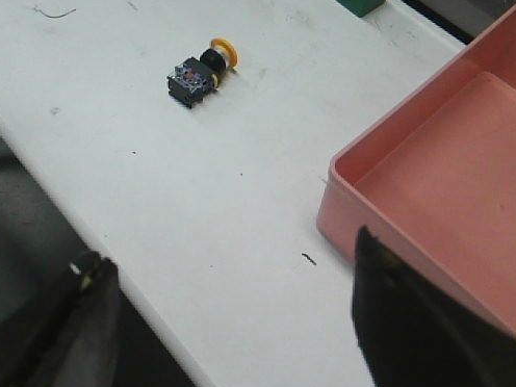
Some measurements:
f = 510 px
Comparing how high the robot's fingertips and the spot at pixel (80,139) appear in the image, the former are lower.
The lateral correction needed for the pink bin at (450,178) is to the right.
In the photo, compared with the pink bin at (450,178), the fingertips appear lower.
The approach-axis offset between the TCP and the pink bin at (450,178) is 36 cm.
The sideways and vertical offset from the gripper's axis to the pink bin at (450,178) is 21 cm to the right and 13 cm down.
